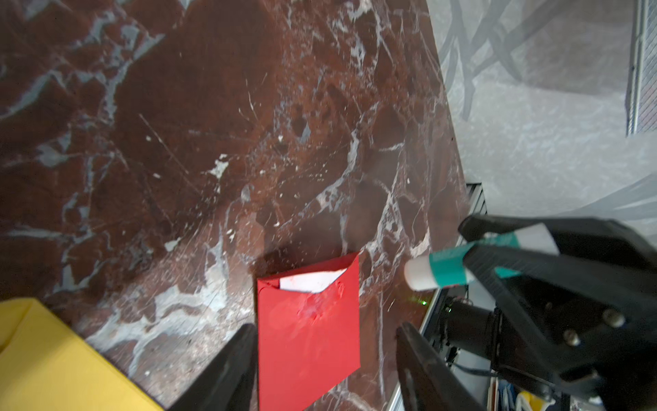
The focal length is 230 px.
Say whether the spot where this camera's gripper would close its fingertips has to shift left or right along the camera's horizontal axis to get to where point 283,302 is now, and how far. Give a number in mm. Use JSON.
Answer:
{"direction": "left", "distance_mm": 33}

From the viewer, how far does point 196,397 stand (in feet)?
0.201

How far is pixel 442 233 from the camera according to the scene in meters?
0.393

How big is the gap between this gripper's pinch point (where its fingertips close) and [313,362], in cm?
12.7

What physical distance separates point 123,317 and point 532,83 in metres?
0.598

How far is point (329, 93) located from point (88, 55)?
0.524 feet

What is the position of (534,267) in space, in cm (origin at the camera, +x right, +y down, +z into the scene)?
(10.8, 3.1, 12.0)

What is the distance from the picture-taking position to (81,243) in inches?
4.17

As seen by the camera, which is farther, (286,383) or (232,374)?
(286,383)

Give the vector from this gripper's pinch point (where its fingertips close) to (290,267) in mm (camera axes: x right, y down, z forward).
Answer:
(-29, -4, 88)

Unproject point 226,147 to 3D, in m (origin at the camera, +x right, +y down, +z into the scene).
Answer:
(-0.066, -0.035, 0.150)

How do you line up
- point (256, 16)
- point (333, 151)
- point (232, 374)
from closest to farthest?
point (232, 374), point (256, 16), point (333, 151)

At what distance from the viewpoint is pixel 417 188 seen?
1.089ft

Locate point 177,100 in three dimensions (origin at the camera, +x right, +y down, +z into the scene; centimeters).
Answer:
(-8.6, -5.6, 13.3)

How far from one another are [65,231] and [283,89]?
14.9 centimetres

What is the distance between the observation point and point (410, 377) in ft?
0.273

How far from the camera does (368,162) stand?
0.831ft

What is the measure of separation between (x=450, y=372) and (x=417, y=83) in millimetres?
354

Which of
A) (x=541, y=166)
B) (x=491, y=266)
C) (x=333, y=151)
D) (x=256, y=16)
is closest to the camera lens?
(x=491, y=266)

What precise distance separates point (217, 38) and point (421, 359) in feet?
0.632

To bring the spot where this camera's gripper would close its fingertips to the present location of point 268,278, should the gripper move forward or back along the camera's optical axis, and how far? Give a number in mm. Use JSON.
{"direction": "forward", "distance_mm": 72}

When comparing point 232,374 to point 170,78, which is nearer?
point 232,374

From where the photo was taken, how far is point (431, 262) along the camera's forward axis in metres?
0.158

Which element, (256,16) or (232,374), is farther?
(256,16)

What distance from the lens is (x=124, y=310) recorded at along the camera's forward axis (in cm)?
11.6

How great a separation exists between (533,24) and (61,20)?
1.811ft

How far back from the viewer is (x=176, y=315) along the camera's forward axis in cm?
13.1
